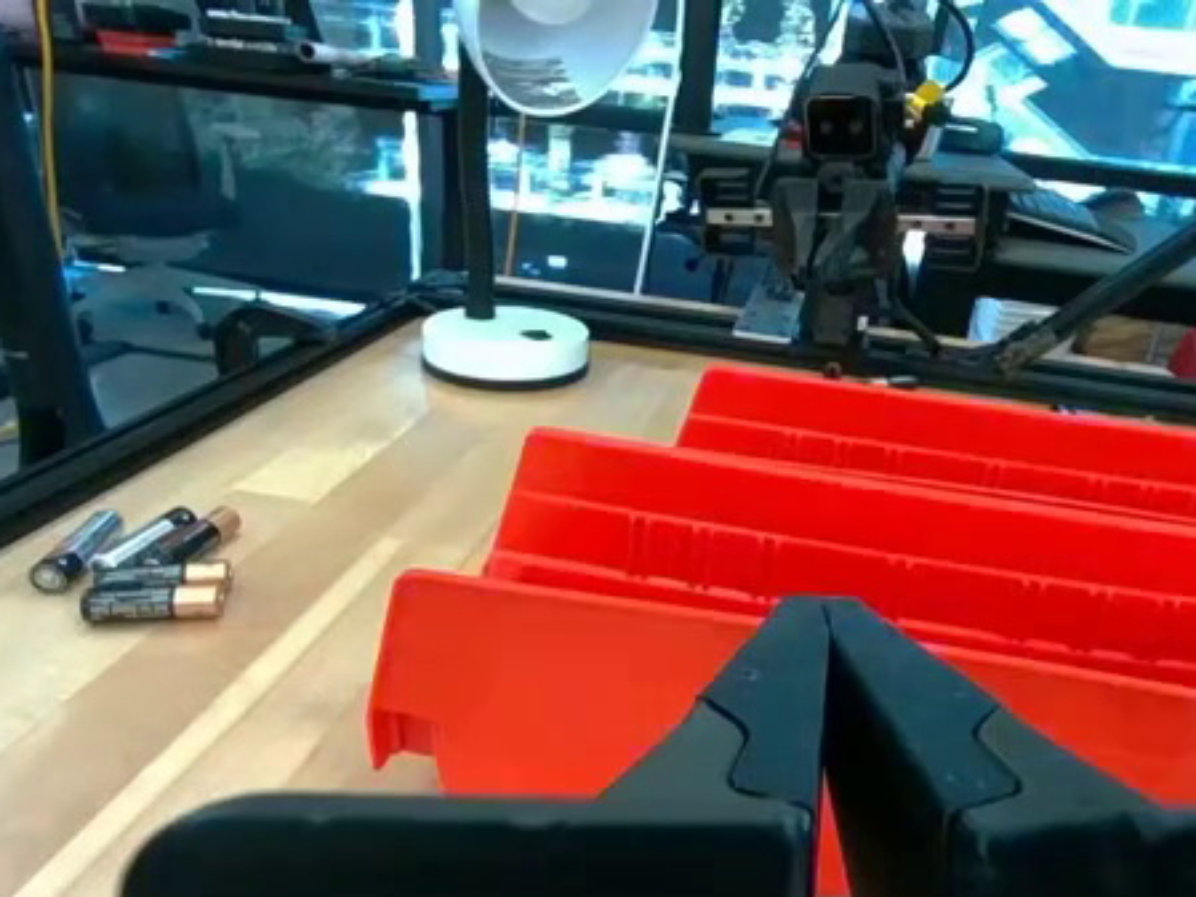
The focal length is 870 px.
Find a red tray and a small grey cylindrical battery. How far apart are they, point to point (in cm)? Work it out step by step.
Red tray: pixel (1125, 467), depth ≈ 38.8 cm
Small grey cylindrical battery: pixel (54, 573), depth ≈ 35.6 cm
Difference across the image ≈ 46.2 cm
Depth difference = 38.8 - 35.6 = 3.2 cm
Distance = √(difference across the image² + depth difference²) = √(46.2² + 3.2²) = 46.3 cm
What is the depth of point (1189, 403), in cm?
72.4
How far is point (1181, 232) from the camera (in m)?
0.664
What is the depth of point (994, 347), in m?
0.745
